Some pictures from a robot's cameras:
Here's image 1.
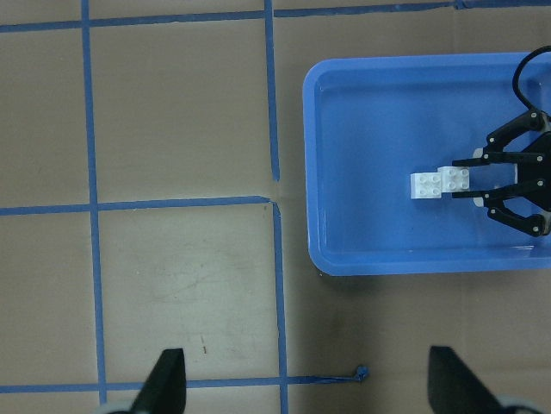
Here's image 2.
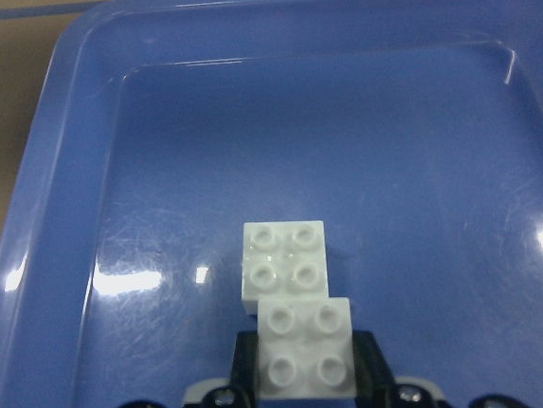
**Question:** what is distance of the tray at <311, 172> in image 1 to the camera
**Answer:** 19.2 in

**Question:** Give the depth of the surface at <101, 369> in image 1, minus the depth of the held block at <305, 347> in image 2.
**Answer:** 15.3 in

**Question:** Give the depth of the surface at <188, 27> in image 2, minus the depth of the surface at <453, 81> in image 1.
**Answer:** -11.1 in

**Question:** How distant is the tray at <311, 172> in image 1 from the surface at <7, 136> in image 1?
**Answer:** 16.1 in

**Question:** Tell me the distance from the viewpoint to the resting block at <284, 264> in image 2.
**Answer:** 6.4 in

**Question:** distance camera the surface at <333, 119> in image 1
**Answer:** 20.4 in

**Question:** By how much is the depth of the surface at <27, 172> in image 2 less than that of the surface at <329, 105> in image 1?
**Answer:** 13.2 in

